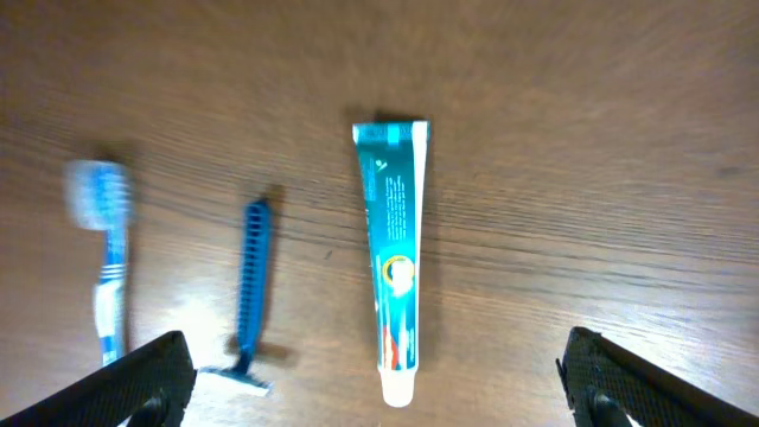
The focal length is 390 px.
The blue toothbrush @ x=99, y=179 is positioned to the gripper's left.
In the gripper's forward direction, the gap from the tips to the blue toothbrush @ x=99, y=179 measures 116mm.
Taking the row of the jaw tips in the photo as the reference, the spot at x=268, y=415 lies below it.
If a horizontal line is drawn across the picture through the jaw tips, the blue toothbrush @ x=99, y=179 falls above it.
